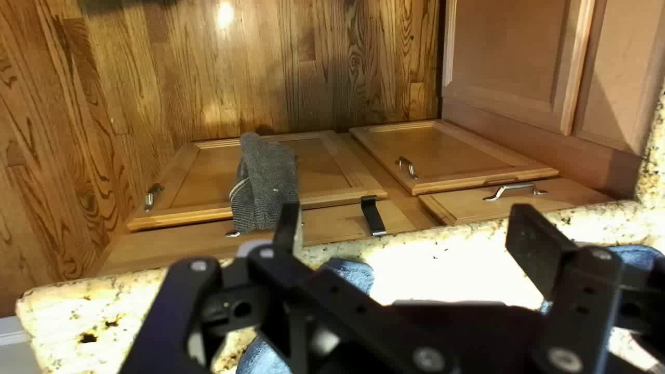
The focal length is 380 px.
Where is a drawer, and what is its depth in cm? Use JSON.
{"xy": [458, 206], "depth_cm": 67.7}
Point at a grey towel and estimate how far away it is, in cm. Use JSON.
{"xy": [266, 179], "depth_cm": 69.5}
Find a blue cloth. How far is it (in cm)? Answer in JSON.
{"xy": [351, 268], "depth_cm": 50.1}
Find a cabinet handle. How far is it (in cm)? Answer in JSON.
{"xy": [536, 191], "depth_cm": 71.0}
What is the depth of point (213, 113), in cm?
132.6
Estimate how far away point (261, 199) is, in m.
0.63
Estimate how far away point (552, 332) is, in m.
0.08
